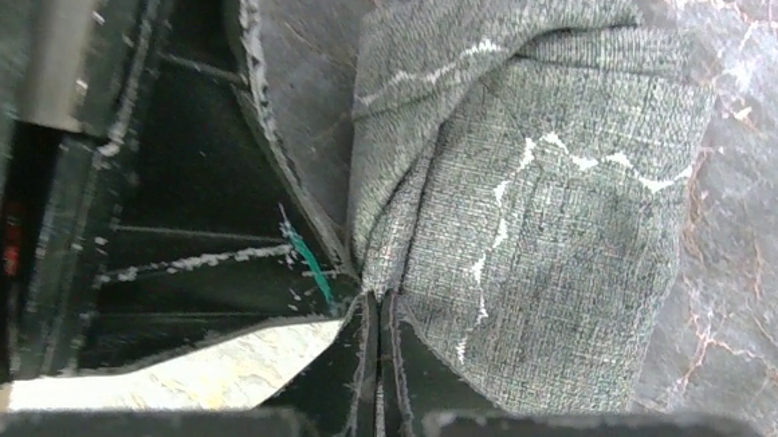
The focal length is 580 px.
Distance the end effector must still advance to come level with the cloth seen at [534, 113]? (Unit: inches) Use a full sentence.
The axial distance from the jaws to the cloth seen at [534, 113] is 1.3 in.
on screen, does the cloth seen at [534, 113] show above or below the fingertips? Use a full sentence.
In the camera image, the cloth seen at [534, 113] is above the fingertips.
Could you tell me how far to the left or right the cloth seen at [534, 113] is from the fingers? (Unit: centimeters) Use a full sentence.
To line the gripper up with the cloth seen at [534, 113], it needs to move 3.8 cm to the right.
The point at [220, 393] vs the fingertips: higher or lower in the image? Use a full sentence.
The point at [220, 393] is lower in the image.
